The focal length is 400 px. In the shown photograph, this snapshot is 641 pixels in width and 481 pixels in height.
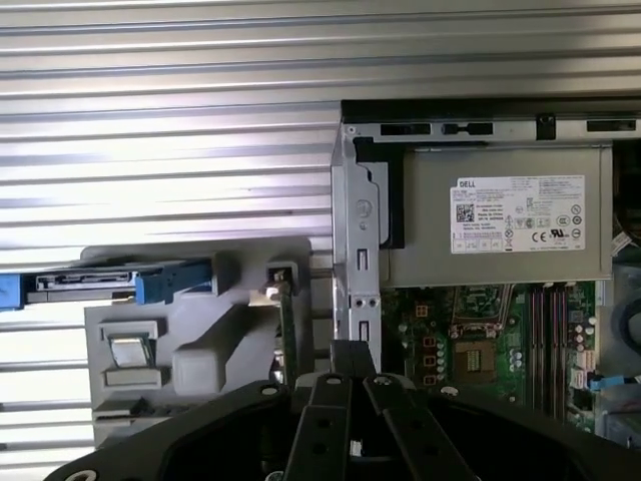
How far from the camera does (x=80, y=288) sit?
0.226 meters

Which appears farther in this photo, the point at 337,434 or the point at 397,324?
the point at 397,324

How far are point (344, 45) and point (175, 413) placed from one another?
0.377 metres

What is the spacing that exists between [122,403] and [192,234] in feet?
0.560

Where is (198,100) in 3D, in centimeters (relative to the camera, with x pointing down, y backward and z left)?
(-13.6, -37.2, 11.6)

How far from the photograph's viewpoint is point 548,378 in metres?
0.368

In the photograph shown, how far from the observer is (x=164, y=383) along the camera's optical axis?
1.221 feet

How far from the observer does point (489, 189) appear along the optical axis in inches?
8.75

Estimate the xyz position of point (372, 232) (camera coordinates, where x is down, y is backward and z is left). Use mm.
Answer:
(-6, -207, -26)

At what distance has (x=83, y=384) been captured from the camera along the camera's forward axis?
0.382 metres

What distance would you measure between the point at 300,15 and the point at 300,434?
0.383m

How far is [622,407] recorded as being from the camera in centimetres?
38.8

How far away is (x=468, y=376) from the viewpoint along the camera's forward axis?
0.371 metres

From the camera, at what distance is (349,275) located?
8.19 inches

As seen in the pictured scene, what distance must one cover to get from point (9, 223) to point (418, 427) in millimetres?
436

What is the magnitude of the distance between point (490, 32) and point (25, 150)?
45.6 centimetres

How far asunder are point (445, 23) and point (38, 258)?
0.448 meters

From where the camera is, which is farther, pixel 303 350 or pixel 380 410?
pixel 303 350

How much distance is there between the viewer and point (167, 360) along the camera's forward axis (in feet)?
1.233

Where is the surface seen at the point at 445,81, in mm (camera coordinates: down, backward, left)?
(-155, -372, -117)
